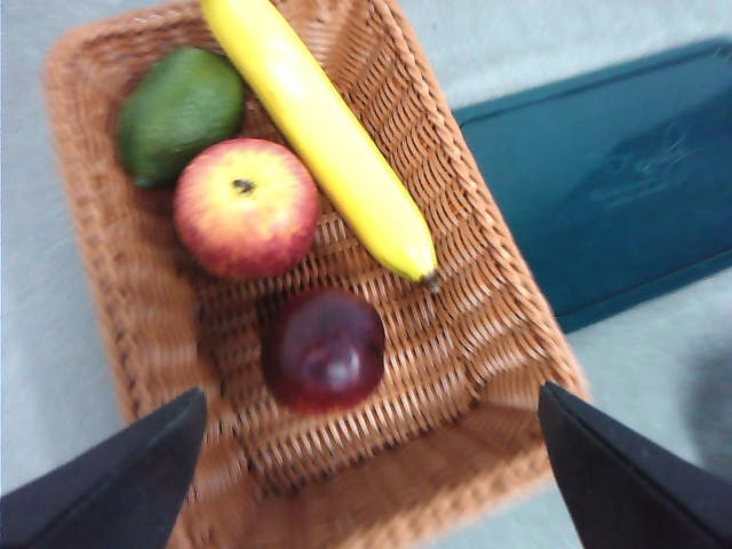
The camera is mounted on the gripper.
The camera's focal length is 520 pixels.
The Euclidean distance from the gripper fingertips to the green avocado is 21.0 centimetres.
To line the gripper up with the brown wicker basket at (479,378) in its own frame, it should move 5.8 centimetres right and 8.5 centimetres down.
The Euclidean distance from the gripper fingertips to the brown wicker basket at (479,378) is 17.9 centimetres.
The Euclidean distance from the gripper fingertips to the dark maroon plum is 10.8 centimetres.
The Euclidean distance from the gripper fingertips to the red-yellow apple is 14.5 centimetres.
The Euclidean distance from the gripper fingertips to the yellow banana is 19.3 centimetres.
